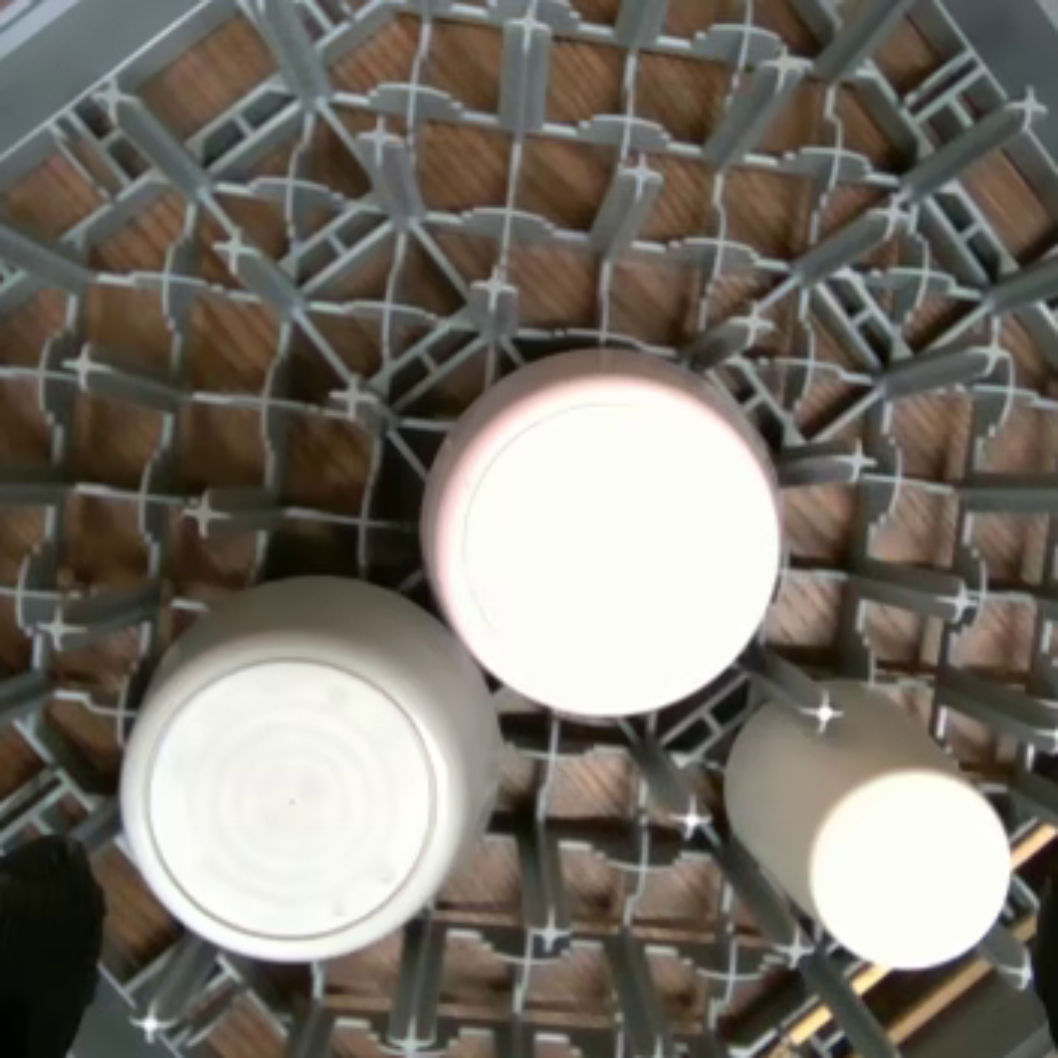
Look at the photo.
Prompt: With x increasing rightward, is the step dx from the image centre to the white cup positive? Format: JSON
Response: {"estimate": "yes"}

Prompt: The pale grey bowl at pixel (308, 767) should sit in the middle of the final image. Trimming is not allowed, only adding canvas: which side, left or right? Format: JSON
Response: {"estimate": "left"}

